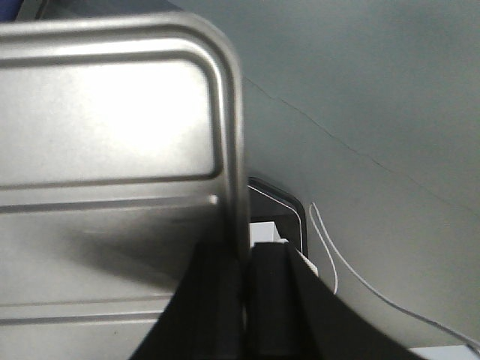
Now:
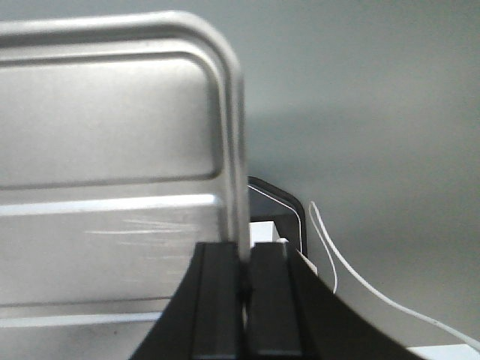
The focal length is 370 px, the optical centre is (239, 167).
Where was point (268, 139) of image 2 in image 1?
[268, 139]
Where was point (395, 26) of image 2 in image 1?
[396, 26]
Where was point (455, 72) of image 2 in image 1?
[456, 72]
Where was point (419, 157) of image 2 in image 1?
[420, 158]
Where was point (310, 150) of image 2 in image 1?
[311, 150]
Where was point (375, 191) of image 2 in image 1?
[376, 192]
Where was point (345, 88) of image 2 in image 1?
[345, 88]
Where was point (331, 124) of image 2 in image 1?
[332, 124]
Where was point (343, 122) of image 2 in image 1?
[343, 123]
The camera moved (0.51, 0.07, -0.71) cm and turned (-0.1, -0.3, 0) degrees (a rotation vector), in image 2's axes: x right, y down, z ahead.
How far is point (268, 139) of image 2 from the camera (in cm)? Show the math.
Match in image 1: (268, 139)
Lens distortion: small
Without the rotation = (268, 139) rotated by (0.1, 0.3, 0) degrees = (270, 138)
Disparity in x = 270 - 268 = 2 px, too small to triangulate
Depth by eye: about 103.1 cm
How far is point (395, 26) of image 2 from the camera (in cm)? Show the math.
Match in image 1: (396, 26)
Lens distortion: small
Without the rotation = (396, 26) rotated by (0.1, 0.3, 0) degrees = (398, 25)
Disparity in x = 398 - 395 = 3 px, too small to triangulate
Depth by eye: about 95.8 cm
